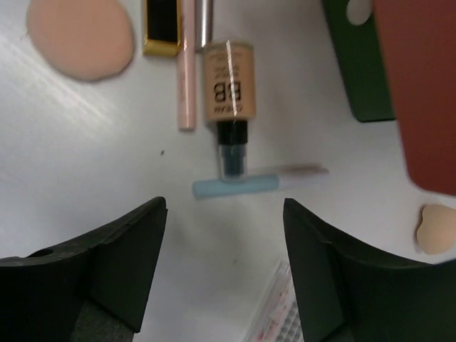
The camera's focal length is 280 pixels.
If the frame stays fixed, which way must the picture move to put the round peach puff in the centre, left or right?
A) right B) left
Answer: A)
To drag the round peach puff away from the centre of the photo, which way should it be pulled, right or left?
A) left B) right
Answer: A)
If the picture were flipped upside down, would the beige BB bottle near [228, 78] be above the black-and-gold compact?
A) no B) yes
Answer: B)
